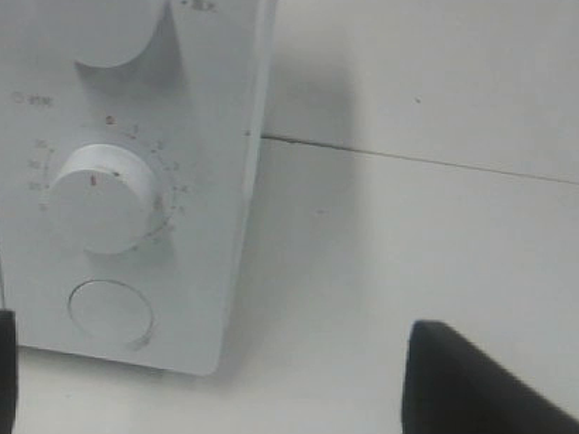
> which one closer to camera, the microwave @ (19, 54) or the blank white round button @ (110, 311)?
Comparing how far the microwave @ (19, 54) and the blank white round button @ (110, 311) are from the camera, the nearer is the microwave.
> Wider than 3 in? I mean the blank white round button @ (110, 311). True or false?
false
